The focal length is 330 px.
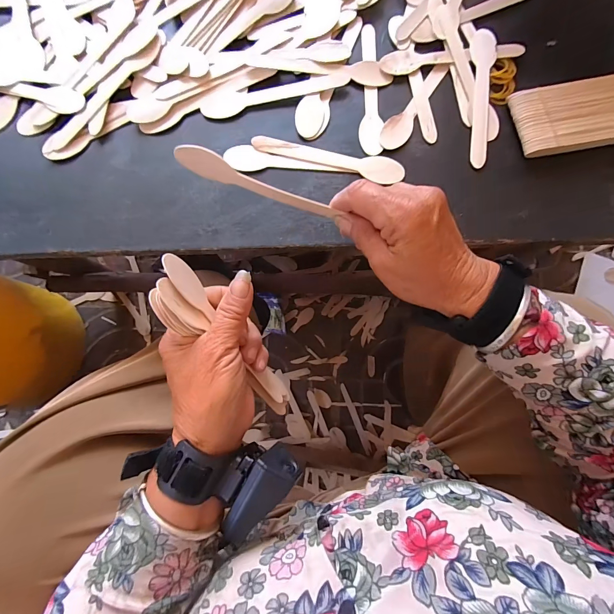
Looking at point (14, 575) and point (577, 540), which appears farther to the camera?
point (14, 575)

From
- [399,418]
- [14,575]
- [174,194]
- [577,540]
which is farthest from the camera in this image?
[399,418]

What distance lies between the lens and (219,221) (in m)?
0.322

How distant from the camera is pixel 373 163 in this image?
0.330 m

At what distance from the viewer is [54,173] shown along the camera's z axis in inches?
13.05

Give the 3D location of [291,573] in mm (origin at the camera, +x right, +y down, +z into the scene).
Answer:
(-10, 167, 204)

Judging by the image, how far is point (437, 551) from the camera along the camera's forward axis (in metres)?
0.191

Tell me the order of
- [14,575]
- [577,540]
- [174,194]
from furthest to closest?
[174,194] → [14,575] → [577,540]

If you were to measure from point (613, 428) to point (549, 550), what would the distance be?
99 mm

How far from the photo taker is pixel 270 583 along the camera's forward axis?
203 mm

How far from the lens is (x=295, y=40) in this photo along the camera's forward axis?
34.7 cm

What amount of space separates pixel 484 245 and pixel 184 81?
350 mm

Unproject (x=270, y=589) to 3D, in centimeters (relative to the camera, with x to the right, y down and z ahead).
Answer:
(-2.2, 17.3, 20.0)

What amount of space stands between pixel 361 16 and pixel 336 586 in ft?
1.682

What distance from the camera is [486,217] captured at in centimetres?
32.4

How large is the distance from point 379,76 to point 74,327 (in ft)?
2.475

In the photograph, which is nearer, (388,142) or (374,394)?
(388,142)

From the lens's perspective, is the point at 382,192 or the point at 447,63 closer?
the point at 382,192

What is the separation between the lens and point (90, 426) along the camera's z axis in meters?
0.271

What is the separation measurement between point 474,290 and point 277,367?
53.8 cm

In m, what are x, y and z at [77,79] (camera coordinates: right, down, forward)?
(-0.241, -0.239, 0.342)

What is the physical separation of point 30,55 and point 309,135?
0.314 meters

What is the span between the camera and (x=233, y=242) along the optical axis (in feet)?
1.045
